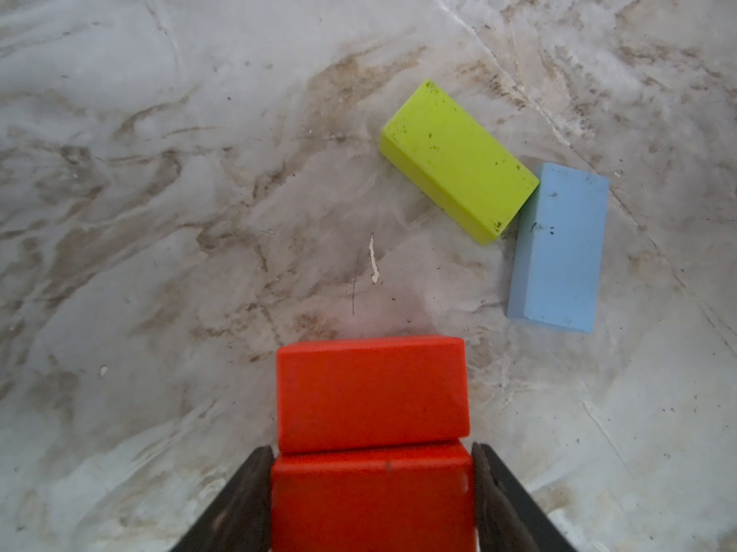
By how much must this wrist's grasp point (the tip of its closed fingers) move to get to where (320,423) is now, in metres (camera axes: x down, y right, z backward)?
(-0.013, -0.017, -0.002)

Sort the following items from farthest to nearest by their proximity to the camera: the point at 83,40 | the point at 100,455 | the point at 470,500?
the point at 83,40, the point at 100,455, the point at 470,500

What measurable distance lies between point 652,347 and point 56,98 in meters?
0.27

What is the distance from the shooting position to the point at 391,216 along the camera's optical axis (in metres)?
0.14

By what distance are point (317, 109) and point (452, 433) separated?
13.1 centimetres

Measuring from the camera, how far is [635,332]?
134 mm

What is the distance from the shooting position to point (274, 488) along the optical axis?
8.4 centimetres

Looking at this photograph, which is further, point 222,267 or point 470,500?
point 222,267

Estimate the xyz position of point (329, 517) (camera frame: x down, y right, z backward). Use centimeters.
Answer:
(6.2, -1.1, -8.3)

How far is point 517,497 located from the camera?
68 mm

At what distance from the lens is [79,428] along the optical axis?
11.7 cm

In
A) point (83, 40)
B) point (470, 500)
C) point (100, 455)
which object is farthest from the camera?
point (83, 40)

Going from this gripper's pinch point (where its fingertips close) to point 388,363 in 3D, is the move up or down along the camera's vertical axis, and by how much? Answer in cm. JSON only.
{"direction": "up", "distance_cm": 2.9}

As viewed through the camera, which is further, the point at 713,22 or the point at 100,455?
the point at 713,22

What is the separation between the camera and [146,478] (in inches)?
4.56

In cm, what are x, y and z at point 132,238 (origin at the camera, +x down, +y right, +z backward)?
(-1.3, -9.3, -12.7)

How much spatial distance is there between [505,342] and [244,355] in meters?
0.11

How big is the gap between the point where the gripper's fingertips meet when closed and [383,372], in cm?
2.7

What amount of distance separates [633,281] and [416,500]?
0.13 meters

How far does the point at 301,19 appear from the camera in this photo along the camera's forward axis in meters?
0.14

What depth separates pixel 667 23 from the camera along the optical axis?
0.509ft

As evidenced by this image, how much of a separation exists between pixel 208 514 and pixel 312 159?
0.12 metres

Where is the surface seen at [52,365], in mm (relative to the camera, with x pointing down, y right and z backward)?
(32, -119, -119)

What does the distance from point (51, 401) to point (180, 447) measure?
50 mm

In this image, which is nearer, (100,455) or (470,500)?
(470,500)

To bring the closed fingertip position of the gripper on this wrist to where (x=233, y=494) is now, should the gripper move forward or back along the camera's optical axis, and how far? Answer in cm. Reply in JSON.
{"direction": "back", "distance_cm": 1.8}

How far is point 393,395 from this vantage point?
0.10 metres
